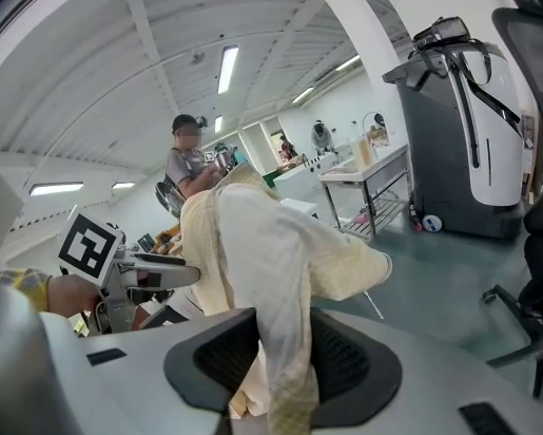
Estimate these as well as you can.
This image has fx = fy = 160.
Could you estimate how far point (x=267, y=159) is from the camera?
Answer:
5.79 m
Could you estimate how far point (x=305, y=107) is from the camera?
Answer:
5.58 m
Could you estimate how far point (x=324, y=146) is from the camera?
Answer:
3.62 m
Could you estimate how far point (x=232, y=132) is from the camera?
Answer:
5.25 m
Could you estimate how far point (x=412, y=235) is from the camera?
Answer:
0.85 m
Could you estimate how far point (x=317, y=143) is from the camera?
Answer:
3.65 m
please estimate depth for point (x=260, y=103)
Answer:
4.57 m
Could you tell me how far apart point (x=324, y=146) and point (x=260, y=103) really are?
Answer:
2.65 m
